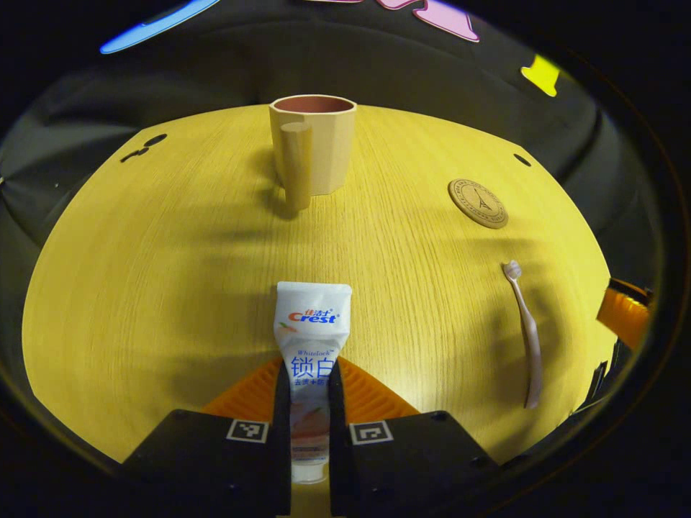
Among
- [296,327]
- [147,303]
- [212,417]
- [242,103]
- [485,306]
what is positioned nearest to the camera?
[212,417]

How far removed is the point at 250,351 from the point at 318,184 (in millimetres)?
195

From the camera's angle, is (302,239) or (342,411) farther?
(302,239)

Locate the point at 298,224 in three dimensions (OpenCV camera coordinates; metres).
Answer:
(-0.047, -0.041, 0.229)

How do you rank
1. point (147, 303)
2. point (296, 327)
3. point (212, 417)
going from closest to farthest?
1. point (212, 417)
2. point (296, 327)
3. point (147, 303)

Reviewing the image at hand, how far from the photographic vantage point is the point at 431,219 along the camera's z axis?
10.09 inches

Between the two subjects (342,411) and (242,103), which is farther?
(242,103)

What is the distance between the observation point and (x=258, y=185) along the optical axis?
0.829ft

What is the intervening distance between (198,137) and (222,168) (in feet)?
0.526

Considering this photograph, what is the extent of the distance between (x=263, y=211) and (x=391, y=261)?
0.146 meters

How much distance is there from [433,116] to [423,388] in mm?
615

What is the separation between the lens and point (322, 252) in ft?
0.704

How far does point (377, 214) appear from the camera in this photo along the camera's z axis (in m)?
0.249

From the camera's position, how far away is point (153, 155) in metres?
0.280

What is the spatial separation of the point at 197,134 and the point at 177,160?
0.097 m

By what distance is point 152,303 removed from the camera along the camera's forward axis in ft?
0.523

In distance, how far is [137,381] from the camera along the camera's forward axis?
0.369 ft

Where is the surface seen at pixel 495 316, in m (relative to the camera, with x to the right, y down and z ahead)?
(0.162, 0.066, 0.201)

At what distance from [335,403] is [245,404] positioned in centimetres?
4.3

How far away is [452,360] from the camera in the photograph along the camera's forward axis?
17.2 cm

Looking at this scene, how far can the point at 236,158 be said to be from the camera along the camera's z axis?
280 mm

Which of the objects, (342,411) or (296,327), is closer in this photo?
(342,411)

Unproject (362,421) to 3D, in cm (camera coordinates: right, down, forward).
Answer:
(1.1, 7.8, 7.5)
